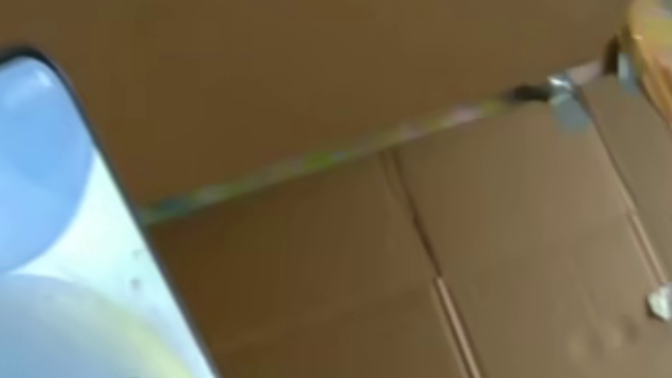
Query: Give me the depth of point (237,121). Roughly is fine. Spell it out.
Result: eighty centimetres
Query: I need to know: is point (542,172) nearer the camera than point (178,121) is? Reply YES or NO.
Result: NO
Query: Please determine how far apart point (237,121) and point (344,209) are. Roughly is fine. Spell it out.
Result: twenty-eight centimetres
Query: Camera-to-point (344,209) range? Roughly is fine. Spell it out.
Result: one hundred two centimetres
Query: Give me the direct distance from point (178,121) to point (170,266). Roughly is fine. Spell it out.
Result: thirty-two centimetres
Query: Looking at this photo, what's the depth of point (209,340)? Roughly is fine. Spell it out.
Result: ninety-four centimetres
